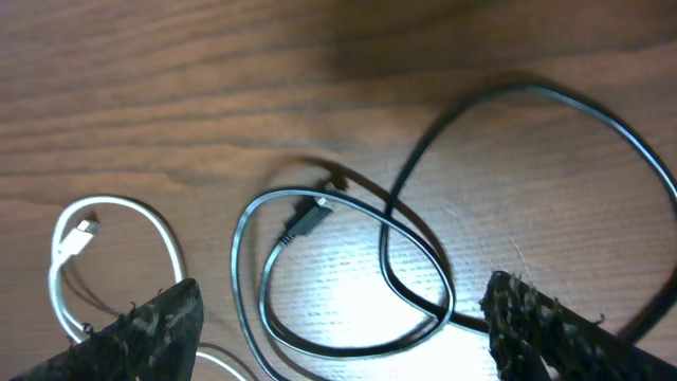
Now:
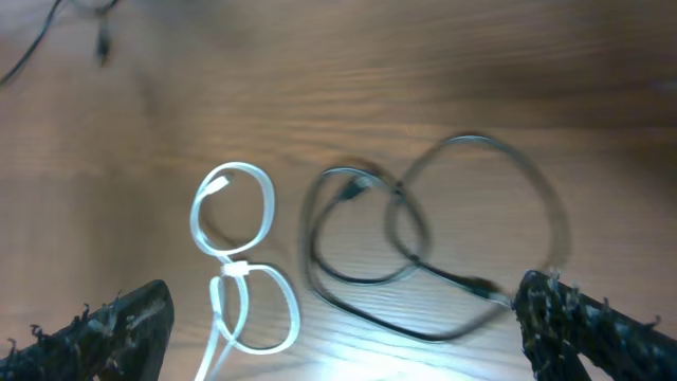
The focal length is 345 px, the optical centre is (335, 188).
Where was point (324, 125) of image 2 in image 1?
[224, 105]
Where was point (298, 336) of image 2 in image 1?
out of view
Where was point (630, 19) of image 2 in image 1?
out of view
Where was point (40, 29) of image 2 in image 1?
out of view
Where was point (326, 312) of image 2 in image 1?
out of view
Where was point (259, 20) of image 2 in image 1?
out of view
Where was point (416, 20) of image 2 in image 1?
out of view
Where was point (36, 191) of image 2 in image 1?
out of view
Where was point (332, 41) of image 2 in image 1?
out of view
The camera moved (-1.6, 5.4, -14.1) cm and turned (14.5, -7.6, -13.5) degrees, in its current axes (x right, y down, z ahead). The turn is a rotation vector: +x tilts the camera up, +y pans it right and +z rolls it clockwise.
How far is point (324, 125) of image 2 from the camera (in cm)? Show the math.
Match in image 1: (224, 105)
Lens distortion: small
Corrected for the turn = (224, 105) rotated by (-14.5, 7.6, 13.5) degrees = (286, 178)
Shift in y = 178 − 125 = 53 px
Pixels from centre = 178 − 188 = -10 px
Depth = (focal length × move down − pixels from centre × move ahead) / shift = (345 × 5.4 − (-10) × (-14.1)) / 53 = (1863 − 141) / 53 = 1722 / 53 = 32.5 cm
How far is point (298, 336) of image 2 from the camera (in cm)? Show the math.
Match in image 1: out of view, so can't triangulate
Depth by eye ≈ 31.1 cm
